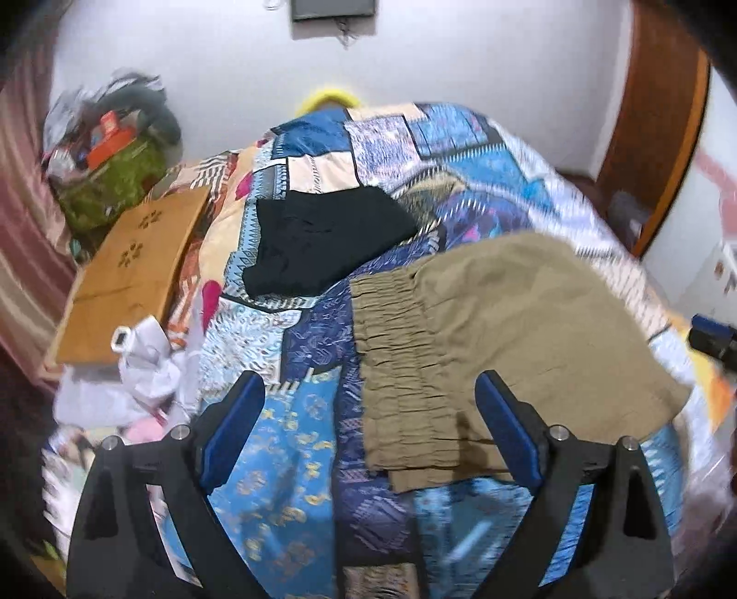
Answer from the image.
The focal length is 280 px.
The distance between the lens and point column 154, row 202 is 0.604 m.
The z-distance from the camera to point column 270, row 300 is 0.382 m.
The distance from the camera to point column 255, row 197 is 0.505 m.
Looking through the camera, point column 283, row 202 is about 0.507 m away.
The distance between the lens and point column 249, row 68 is 0.977 m.
